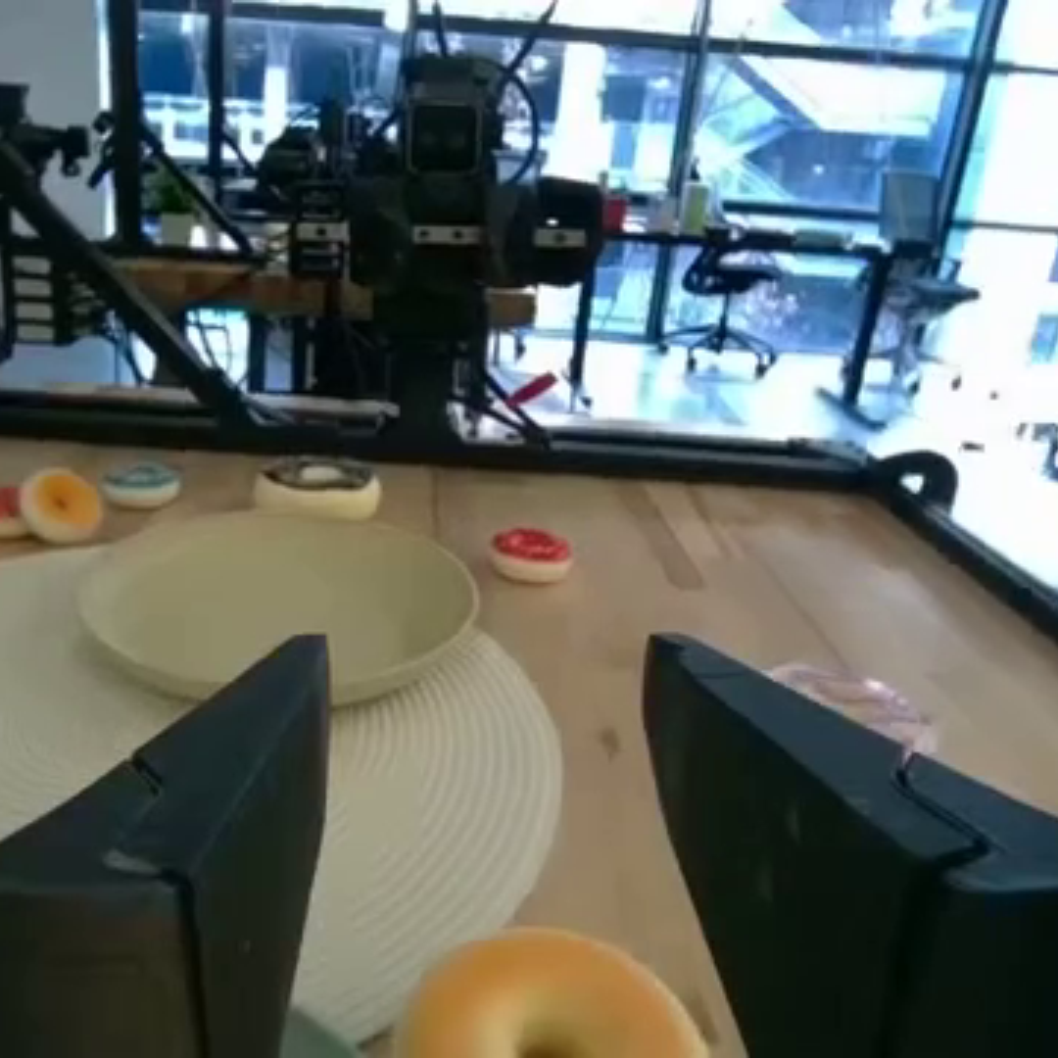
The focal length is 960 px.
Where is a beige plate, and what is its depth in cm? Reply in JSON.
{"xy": [227, 583], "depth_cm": 52.3}
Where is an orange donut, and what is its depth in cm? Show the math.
Position in the image: (63, 509)
Endpoints: (22, 505), (104, 505)
Size in the image = 104 - 22 = 82 px
Actual size: about 4.7 cm
Depth = focal length * actual size / size in the image = 960 * 4.7 / 82 = 55.0 cm
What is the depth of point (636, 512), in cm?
69.1
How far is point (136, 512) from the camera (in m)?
0.630
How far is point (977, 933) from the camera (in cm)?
5.7
